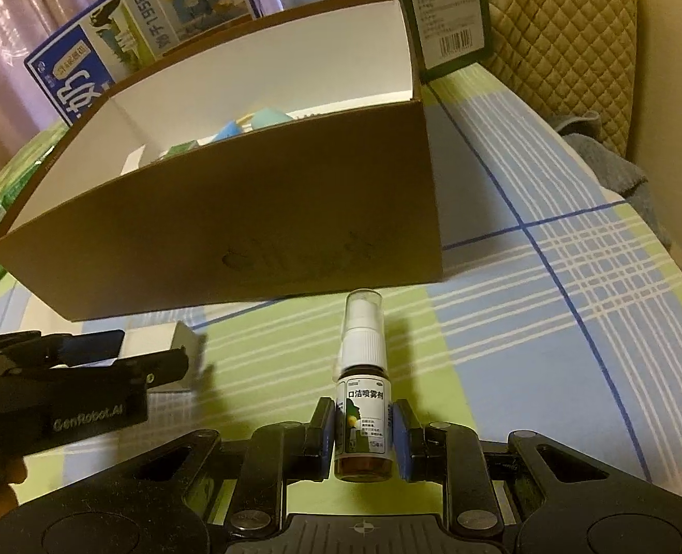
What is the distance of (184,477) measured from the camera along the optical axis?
0.07 meters

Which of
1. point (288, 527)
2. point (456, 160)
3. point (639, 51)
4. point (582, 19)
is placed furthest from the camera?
point (639, 51)

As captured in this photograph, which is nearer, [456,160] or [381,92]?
[456,160]

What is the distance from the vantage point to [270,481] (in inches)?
2.61

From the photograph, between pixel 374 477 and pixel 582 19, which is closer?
pixel 374 477

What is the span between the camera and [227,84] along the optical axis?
365mm

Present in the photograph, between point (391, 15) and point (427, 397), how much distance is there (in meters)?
0.32

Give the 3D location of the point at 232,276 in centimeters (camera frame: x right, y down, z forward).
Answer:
(-6.7, -0.1, 23.2)

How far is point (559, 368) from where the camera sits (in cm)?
17.1

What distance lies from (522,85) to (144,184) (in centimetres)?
59.9

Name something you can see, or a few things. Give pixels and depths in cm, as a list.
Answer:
- quilted cushion (561, 35): 46.5 cm
- checked cloth (572, 268): 20.2 cm
- grey cloth (608, 160): 47.7 cm
- dark green carton (447, 10): 31.7 cm
- box (235, 227): 19.5 cm
- brown spray bottle (363, 372): 14.3 cm

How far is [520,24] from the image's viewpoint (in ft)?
1.49

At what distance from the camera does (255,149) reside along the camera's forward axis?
0.15 metres

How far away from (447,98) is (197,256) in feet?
0.92

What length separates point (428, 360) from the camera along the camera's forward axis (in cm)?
19.6

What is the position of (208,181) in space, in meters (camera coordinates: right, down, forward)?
(-0.061, -0.045, 0.169)

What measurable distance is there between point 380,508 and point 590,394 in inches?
4.64

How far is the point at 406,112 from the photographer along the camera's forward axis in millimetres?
136
